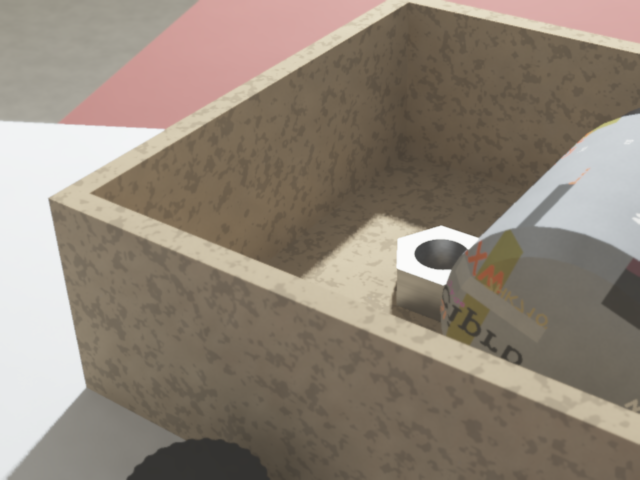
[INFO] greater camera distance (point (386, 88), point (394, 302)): point (386, 88)
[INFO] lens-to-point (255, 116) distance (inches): 15
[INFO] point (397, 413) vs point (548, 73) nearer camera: point (397, 413)
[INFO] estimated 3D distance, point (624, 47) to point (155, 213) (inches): 7
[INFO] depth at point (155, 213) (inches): 13
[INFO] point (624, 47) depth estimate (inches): 15
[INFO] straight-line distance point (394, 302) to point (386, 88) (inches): 4
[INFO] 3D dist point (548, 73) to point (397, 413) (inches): 8
